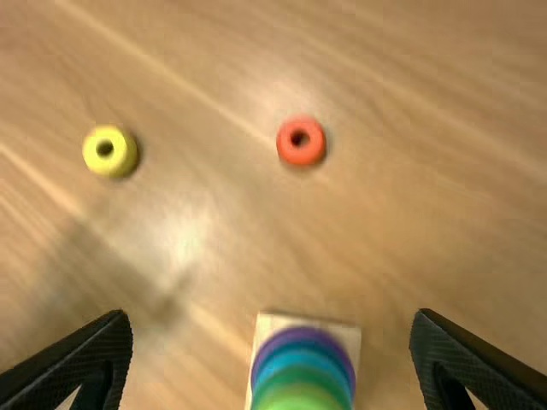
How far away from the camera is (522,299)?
267mm

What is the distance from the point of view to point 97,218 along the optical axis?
1.045ft

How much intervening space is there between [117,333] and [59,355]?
0.90 inches

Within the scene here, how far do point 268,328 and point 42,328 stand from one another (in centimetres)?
21.7

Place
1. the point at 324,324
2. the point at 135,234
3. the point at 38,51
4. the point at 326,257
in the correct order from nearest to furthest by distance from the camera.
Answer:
1. the point at 324,324
2. the point at 326,257
3. the point at 135,234
4. the point at 38,51

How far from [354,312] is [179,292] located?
0.154m

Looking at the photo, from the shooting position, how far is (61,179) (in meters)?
0.329

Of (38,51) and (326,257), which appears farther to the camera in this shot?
(38,51)

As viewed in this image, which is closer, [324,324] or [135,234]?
[324,324]

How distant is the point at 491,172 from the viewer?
28.4 cm

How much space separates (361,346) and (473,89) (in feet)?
0.814

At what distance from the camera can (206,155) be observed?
316mm

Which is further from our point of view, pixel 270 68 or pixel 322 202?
pixel 270 68

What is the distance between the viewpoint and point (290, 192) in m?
0.301

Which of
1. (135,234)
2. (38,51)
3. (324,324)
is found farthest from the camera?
(38,51)

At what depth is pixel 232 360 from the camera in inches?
11.19

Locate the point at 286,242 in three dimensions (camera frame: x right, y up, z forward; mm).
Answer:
(17, -31, 295)

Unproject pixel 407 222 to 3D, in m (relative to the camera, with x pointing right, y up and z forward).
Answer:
(0.120, -0.014, 0.286)

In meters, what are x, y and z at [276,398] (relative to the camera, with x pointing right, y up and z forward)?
(0.004, -0.099, 0.170)

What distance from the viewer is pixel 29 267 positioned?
31.8 centimetres

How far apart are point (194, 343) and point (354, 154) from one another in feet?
0.724

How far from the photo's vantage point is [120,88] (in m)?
0.337

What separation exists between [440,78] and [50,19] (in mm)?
410
